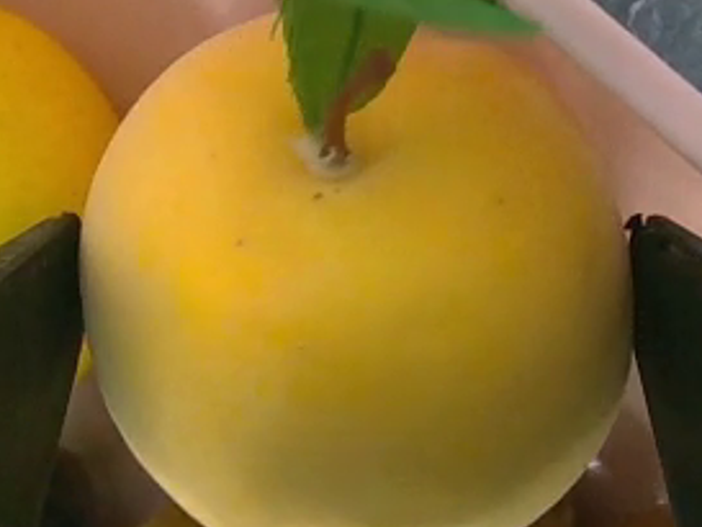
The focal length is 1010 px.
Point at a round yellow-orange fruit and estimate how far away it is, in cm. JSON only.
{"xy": [361, 363], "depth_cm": 11.1}
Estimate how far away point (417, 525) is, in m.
0.117
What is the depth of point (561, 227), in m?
0.123
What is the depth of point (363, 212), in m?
0.115
